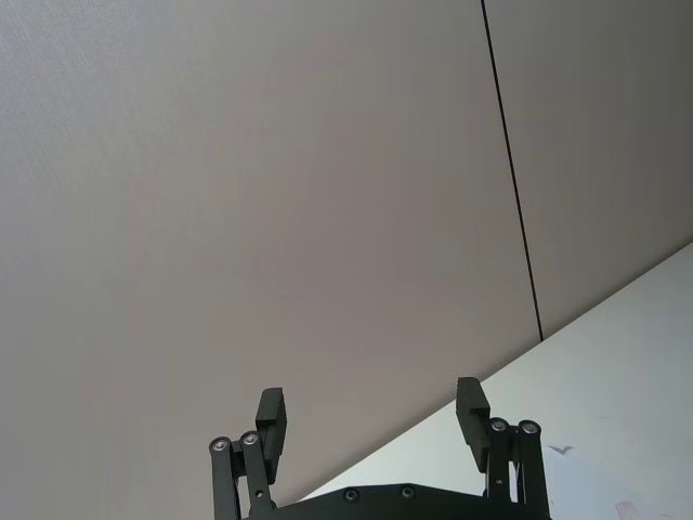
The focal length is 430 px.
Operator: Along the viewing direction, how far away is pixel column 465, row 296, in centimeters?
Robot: 44.5 centimeters.
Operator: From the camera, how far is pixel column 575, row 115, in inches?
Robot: 19.0 inches.
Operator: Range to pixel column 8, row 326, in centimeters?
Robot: 27.6 centimeters.
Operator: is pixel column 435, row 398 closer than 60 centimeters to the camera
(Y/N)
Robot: Y.
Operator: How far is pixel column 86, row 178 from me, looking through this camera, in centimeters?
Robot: 28.5 centimeters.
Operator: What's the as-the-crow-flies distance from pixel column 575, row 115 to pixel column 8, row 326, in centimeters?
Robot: 56.3 centimeters.
